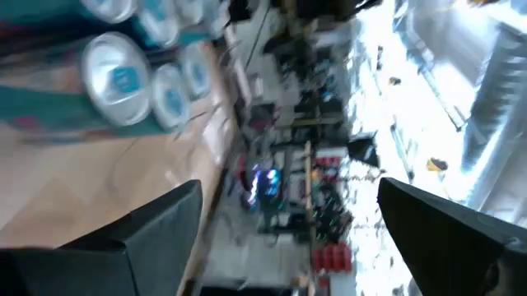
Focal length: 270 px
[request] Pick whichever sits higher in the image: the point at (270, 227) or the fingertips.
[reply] The fingertips.
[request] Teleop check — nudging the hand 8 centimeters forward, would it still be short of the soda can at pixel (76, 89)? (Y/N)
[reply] N.
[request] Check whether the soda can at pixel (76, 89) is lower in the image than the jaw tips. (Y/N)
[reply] N.
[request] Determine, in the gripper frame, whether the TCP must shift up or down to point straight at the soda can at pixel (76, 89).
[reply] Up.
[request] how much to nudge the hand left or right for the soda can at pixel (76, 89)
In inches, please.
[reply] 4.1 inches to the left.
